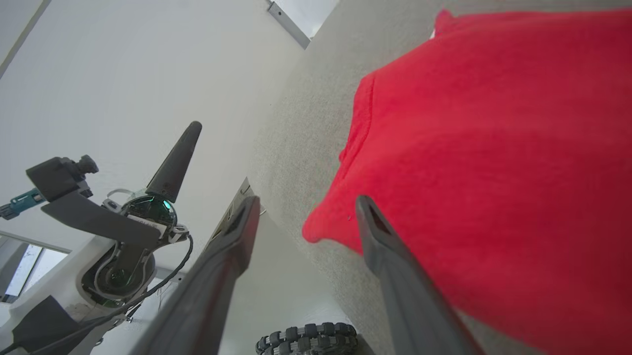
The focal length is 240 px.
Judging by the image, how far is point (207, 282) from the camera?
65 mm

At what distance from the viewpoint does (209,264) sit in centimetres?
7.1
